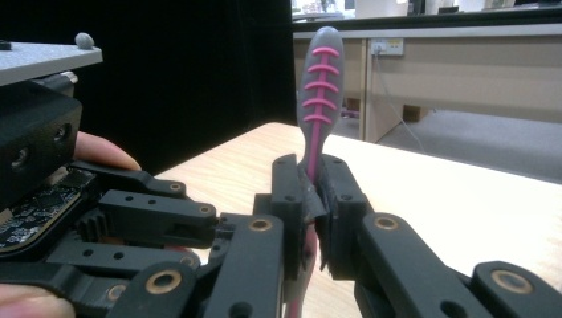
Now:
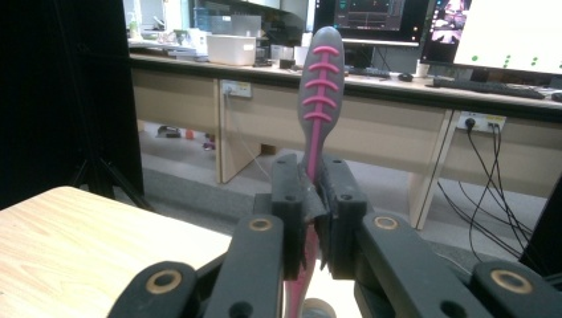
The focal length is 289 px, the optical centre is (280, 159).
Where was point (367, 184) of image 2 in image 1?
[549, 155]
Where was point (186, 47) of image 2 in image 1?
[331, 12]
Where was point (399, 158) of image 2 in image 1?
out of view
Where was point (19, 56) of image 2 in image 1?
[209, 35]
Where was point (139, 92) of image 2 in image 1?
hidden
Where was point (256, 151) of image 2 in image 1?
[401, 115]
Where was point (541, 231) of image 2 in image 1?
out of view
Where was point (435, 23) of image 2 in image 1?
out of view
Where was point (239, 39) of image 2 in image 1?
out of view
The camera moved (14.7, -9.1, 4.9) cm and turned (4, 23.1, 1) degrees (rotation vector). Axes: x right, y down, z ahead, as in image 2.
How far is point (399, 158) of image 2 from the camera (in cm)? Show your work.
In image 1: out of view, so can't triangulate
Depth by eye ≈ 146.1 cm
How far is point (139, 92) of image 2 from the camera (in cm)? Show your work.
In image 1: hidden, so can't triangulate
Depth by eye ≈ 182.7 cm
